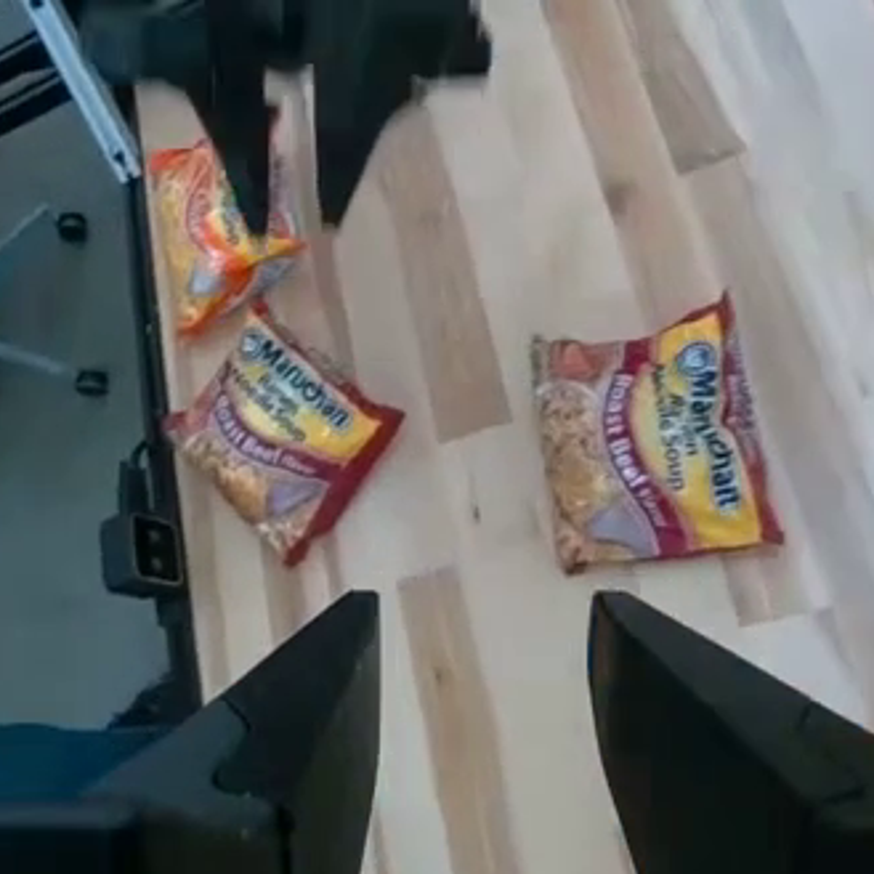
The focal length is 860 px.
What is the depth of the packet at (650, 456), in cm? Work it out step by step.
Physical size ≈ 11.4 cm
Opposite edges: (624, 343), (673, 555)
Apparent size = √((673 − 624)² + (555 − 343)²) = 218 px
Distance from the camera = focal length × physical size / apparent size = 860 × 11.4 / 218 = 45.0 cm
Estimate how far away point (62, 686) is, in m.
1.614
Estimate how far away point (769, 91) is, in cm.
50.0
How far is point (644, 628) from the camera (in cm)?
9.2
